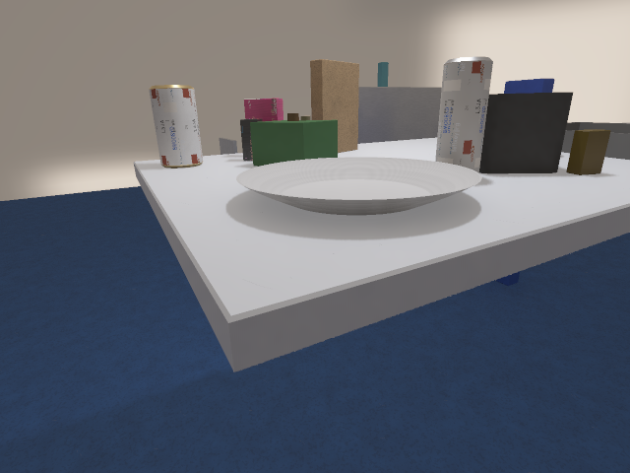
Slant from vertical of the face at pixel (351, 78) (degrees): 0°
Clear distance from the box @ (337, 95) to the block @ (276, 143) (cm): 6.5 cm
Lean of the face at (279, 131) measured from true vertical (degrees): 0°
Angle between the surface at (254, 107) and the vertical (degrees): 0°
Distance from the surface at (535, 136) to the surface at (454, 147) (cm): 11.1 cm
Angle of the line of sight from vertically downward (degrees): 71°
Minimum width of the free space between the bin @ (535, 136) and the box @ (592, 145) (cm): 0.9 cm
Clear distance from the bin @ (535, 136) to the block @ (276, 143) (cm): 18.4 cm
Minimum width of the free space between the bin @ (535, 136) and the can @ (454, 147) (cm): 1.1 cm
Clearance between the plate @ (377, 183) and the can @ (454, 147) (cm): 3.2 cm
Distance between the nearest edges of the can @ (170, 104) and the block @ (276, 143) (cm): 9.0 cm
